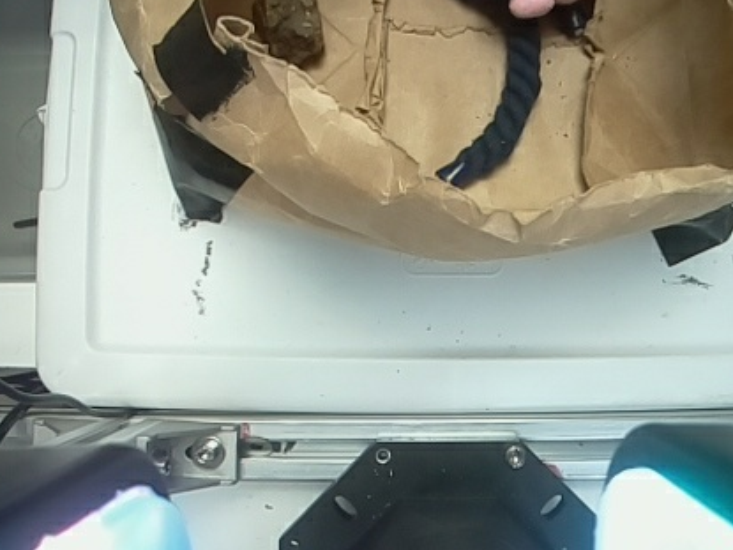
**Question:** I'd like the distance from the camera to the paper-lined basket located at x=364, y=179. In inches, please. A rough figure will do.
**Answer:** Roughly 6 inches.

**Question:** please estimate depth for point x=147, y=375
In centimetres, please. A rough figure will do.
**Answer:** 28 centimetres from the camera.

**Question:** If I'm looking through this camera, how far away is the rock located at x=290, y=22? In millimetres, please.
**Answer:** I'd estimate 268 millimetres.

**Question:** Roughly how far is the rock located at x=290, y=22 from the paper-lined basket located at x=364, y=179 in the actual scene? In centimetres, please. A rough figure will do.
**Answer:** roughly 14 centimetres

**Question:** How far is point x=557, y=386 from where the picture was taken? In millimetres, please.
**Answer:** The depth is 275 millimetres.

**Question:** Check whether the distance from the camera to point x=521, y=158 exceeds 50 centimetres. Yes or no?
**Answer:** no

